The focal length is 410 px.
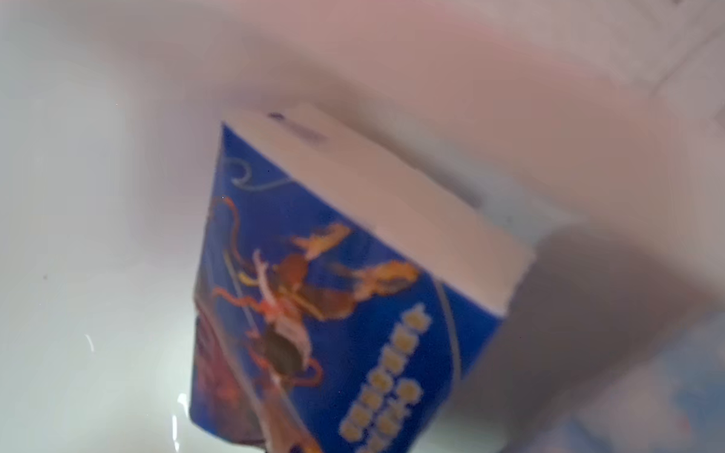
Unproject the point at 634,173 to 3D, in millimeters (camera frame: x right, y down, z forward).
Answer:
(48, -9, 77)

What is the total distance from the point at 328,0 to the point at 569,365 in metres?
0.090

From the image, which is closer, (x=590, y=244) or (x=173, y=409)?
(x=590, y=244)

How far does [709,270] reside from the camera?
0.249 feet

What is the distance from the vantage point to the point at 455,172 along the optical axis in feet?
0.289

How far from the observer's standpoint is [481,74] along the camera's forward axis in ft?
0.273

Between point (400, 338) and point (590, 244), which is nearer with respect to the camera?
point (400, 338)

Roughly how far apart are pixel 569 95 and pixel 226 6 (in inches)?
3.23

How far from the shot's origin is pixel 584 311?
84 millimetres

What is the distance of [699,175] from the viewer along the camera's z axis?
74 mm

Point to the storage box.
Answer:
(40, 256)

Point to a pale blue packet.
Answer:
(700, 433)

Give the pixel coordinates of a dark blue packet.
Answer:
(324, 307)

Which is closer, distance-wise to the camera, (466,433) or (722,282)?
(722,282)

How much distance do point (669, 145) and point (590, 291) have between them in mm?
28

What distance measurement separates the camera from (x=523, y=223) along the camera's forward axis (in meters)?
0.085

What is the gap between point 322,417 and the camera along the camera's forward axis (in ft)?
0.224

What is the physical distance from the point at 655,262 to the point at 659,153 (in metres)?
0.018

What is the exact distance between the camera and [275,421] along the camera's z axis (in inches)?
2.92

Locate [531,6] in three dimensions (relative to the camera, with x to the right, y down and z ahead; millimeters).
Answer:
(31, -38, 78)
